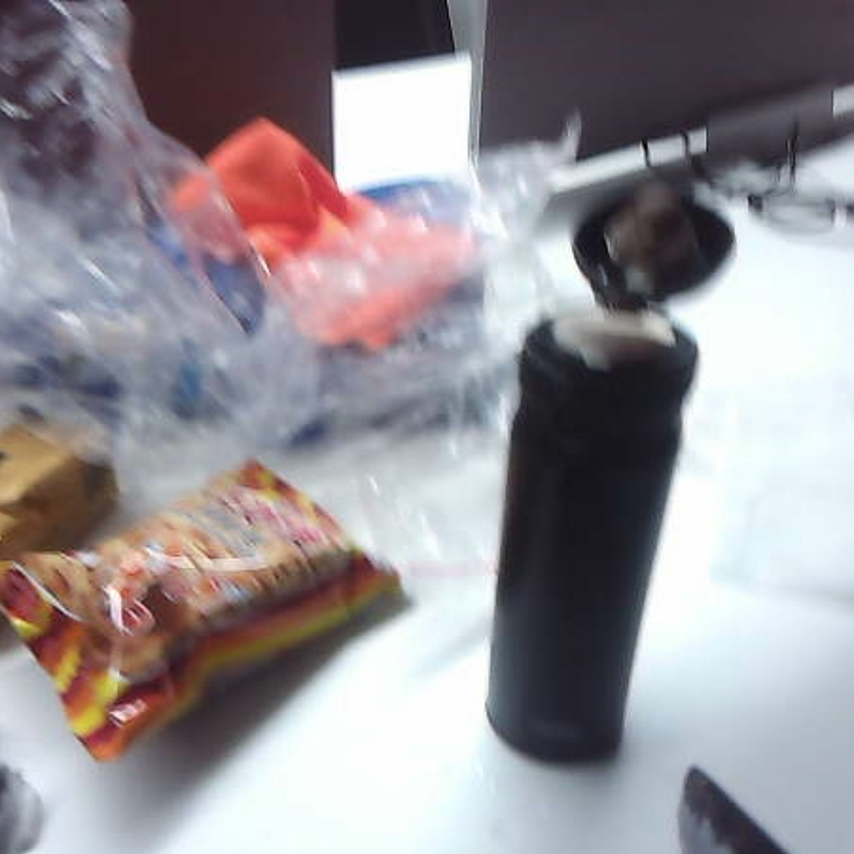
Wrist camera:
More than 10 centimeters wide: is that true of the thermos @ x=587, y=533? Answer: no
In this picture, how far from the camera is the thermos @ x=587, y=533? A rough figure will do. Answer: 0.31 meters
